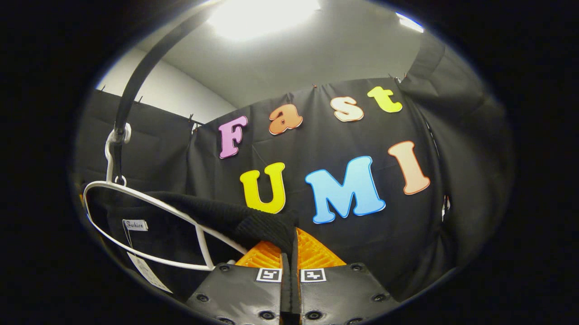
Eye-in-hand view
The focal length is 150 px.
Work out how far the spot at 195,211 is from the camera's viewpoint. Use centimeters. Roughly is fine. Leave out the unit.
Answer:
12
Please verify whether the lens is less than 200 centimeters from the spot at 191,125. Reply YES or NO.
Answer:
YES
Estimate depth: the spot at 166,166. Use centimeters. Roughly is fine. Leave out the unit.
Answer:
80
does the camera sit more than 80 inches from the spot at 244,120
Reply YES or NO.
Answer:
NO
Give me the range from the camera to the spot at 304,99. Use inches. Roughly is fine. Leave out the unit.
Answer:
38
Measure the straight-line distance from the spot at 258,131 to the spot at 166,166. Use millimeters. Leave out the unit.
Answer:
784
